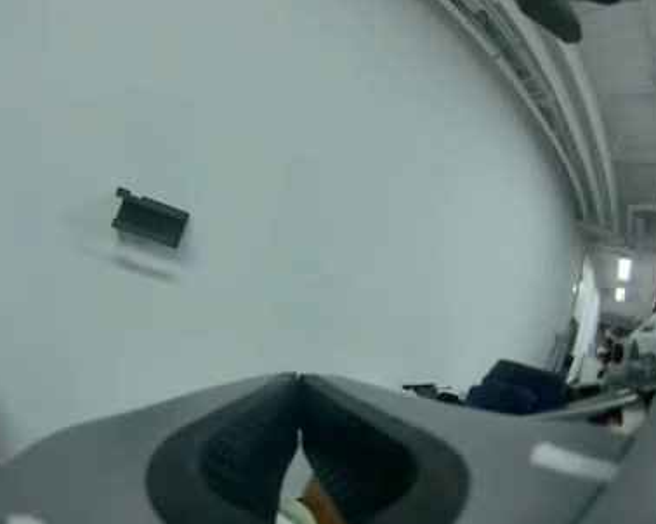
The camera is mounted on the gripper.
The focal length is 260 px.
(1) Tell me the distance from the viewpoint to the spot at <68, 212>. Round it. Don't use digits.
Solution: eighteen inches
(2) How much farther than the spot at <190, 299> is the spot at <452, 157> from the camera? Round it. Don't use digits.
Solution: seventeen inches
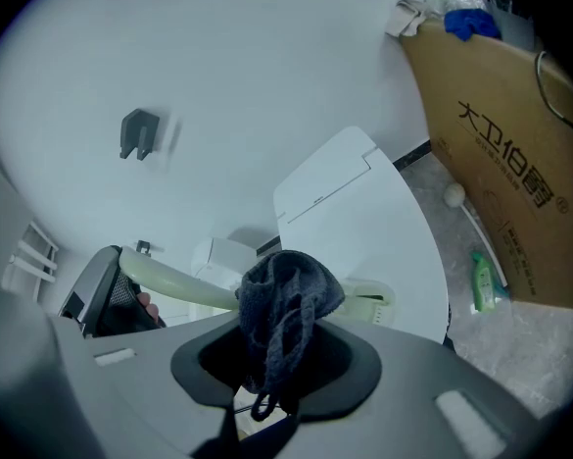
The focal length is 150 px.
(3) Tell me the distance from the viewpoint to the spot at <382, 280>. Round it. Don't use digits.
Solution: eleven inches
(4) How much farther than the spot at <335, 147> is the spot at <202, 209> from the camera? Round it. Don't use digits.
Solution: fifteen inches
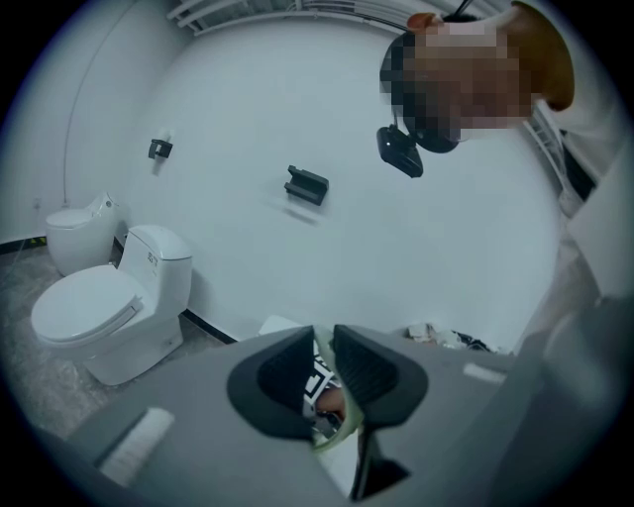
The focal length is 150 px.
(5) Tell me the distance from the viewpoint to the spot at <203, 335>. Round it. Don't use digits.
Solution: thirty-one inches
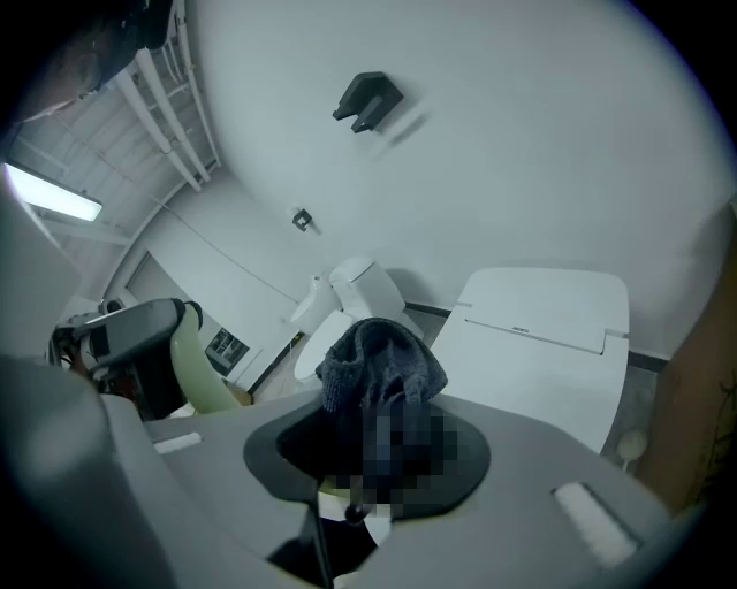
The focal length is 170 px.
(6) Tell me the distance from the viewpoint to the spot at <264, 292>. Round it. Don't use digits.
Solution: eighty-seven inches
